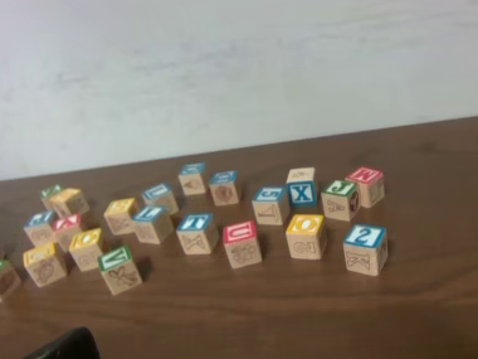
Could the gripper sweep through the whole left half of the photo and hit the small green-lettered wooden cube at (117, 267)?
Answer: yes
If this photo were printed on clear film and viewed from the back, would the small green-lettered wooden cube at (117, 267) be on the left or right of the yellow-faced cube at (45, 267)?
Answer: left
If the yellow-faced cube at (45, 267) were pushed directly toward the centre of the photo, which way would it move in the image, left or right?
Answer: right
